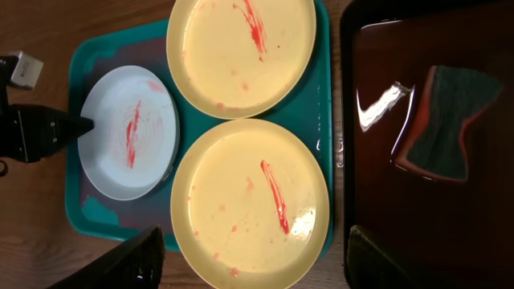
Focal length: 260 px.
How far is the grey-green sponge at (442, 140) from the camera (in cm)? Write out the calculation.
Physical size ≈ 10.4 cm
Edges: (428, 179), (469, 69)
Size in the image = sqrt((469 - 428)^2 + (179 - 69)^2) = 117 px
Depth = focal length * physical size / size in the image = 260 * 10.4 / 117 = 23.1 cm
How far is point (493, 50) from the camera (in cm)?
22.5
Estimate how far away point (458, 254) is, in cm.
22.7
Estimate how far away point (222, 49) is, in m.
0.320
